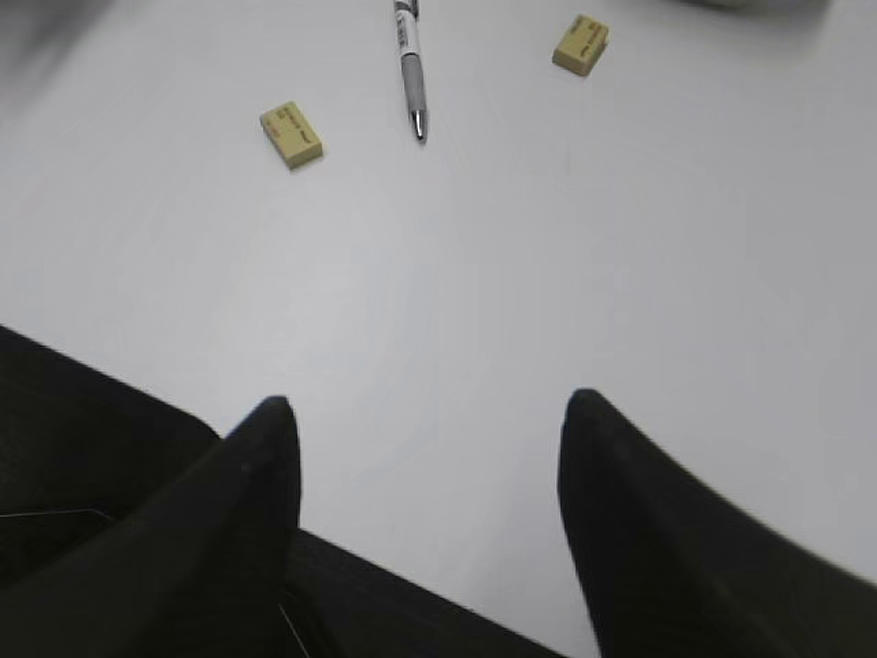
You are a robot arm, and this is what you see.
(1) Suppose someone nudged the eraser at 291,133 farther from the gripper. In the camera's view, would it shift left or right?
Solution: left
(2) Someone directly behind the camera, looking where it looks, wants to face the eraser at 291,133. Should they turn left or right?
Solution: left
